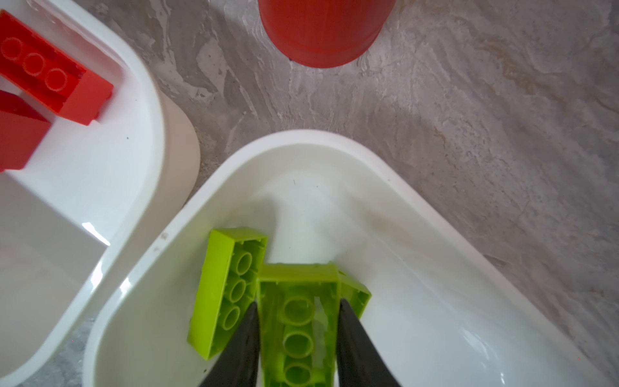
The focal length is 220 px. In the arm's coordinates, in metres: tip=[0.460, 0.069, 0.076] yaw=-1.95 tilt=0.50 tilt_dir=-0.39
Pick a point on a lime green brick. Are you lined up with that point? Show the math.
Lime green brick: pixel (297, 344)
Spot straight below the gripper: (299, 314)
Offset right in the image ~ -0.002 m
Offset up in the image ~ -0.004 m
Image right, in the arm's axes = (cos(yaw), sin(yaw)) = (cos(-1.95), sin(-1.95)) = (-0.370, -0.929)
Image up, in the arm's axes = (-sin(yaw), cos(yaw)) = (0.929, -0.370)
Move = offset right * image right + offset up * image up = -0.002 * (-0.370, -0.929) + (-0.004) * (0.929, -0.370) = (-0.003, 0.003) m
Goal = tip + move = (0.460, 0.069) + (-0.003, 0.003) = (0.457, 0.072) m
Length of the move = sqrt((-0.003)**2 + 0.003**2) = 0.004 m
Lined up (within 0.02 m)? 0.004 < 0.02, so yes
